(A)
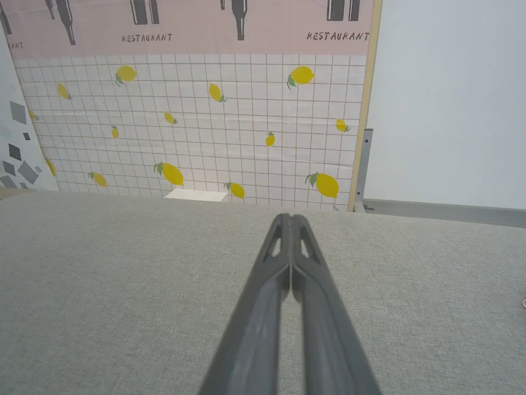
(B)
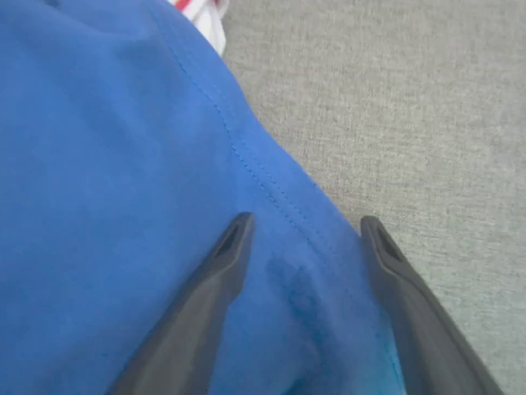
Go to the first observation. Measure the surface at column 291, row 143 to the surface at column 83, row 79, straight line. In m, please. It's about 0.714 m.
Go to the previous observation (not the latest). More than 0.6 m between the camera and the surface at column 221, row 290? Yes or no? no
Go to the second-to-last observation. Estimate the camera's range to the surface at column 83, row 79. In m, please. Around 0.894 m.
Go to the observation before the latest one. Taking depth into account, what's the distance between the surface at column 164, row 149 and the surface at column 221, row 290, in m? I get 0.770 m.
